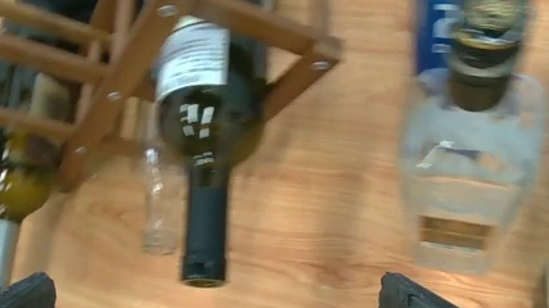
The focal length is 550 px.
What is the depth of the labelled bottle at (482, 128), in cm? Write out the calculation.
True size ~ 6.6 cm
Edge pixels: (408, 114), (543, 141)
Size in pixels = sqrt((543 - 408)**2 + (141 - 114)**2) = 138 px
Depth = focal length * true size / size in pixels = 550 * 6.6 / 138 = 26.3 cm
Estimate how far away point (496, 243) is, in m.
0.35
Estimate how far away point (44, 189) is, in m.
0.50
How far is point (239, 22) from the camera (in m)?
0.33
